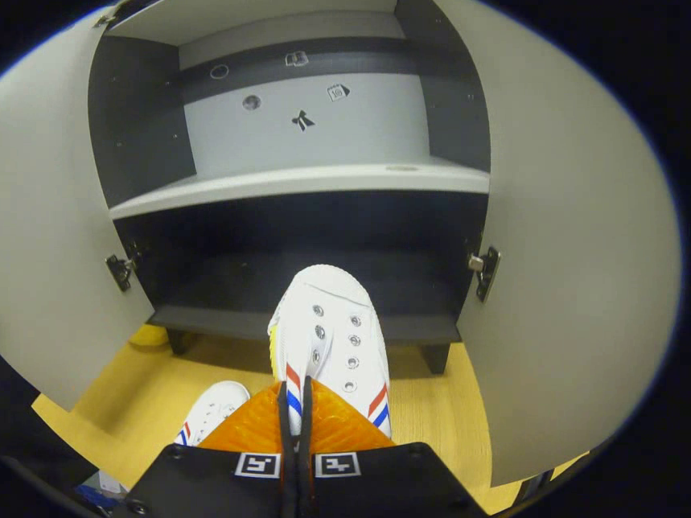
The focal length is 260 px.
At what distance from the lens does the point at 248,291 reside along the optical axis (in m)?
0.387

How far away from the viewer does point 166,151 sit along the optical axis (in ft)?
1.203

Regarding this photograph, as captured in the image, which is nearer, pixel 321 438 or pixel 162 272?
pixel 321 438

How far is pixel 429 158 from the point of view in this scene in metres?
0.452

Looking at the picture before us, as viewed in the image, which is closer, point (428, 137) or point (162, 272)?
point (162, 272)

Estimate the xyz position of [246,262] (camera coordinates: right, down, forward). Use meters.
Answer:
(-0.194, 0.007, 0.481)

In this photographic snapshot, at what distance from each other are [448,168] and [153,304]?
48.2 cm

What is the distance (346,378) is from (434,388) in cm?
28.8

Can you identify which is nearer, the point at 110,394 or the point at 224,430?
the point at 224,430

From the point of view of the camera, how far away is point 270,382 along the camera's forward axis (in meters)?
0.350

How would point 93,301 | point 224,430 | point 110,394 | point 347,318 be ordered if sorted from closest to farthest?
point 224,430, point 347,318, point 93,301, point 110,394

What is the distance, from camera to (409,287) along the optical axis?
39.4cm

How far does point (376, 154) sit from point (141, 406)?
0.672 metres

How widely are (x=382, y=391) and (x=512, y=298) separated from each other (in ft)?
0.465

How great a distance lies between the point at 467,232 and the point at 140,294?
1.539 feet

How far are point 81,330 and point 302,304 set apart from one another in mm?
298

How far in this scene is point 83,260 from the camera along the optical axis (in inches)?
7.68

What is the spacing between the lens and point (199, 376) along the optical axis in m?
0.341

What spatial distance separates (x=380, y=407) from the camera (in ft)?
0.421

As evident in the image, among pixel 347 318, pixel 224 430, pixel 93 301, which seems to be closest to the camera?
pixel 224 430

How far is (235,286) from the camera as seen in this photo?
399 millimetres

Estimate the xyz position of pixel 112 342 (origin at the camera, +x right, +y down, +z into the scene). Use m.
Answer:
(-0.311, 0.127, 0.223)

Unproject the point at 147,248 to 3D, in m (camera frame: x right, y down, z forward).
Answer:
(-0.315, -0.026, 0.325)
